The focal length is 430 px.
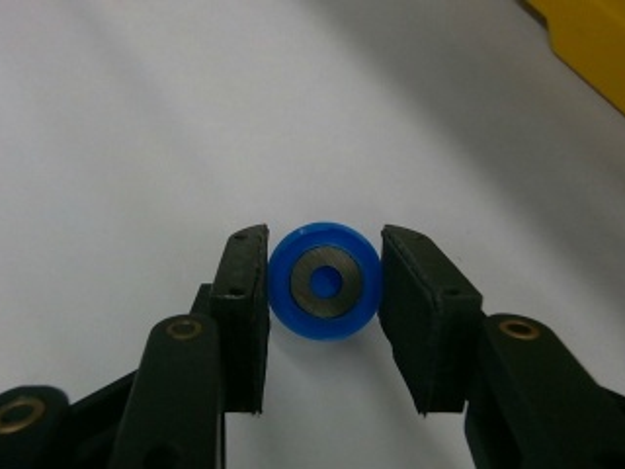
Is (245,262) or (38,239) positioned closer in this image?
(245,262)

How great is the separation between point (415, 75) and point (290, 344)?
10.1 cm

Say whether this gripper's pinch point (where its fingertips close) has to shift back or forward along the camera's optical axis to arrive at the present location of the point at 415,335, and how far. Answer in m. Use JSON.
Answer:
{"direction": "back", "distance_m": 0.032}

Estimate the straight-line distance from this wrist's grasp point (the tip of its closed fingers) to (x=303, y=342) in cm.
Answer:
3.1

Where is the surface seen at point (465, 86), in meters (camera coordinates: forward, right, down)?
(0.150, 0.053, -0.051)

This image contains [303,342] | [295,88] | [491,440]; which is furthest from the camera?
[295,88]

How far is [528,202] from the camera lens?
0.459 ft

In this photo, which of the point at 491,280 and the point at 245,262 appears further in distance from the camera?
the point at 491,280

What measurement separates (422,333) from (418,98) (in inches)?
3.84

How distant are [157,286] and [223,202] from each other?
0.111 feet

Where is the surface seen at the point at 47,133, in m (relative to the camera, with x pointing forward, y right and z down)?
(0.143, -0.093, -0.035)

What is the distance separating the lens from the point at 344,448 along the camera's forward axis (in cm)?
12.0

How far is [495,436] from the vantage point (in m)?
0.07

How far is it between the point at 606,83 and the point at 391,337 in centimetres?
12.0

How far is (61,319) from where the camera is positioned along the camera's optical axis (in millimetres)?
127

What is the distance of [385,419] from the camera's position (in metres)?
0.12

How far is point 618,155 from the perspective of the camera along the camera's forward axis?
144 millimetres

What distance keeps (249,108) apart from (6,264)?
9.5 cm

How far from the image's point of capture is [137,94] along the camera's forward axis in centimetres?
14.7

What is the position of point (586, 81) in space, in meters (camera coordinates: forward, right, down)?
(0.151, 0.094, -0.053)

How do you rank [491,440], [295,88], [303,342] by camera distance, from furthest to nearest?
[295,88]
[303,342]
[491,440]

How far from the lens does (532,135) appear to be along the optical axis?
0.478 feet

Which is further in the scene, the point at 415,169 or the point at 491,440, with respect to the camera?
the point at 415,169

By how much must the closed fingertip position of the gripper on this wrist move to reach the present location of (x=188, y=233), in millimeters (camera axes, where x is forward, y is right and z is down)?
(22, -42, -7)

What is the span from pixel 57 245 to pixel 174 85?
68 millimetres

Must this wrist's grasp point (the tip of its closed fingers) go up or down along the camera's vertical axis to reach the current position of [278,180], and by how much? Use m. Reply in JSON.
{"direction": "up", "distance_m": 0.024}

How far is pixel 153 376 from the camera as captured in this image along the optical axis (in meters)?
0.06
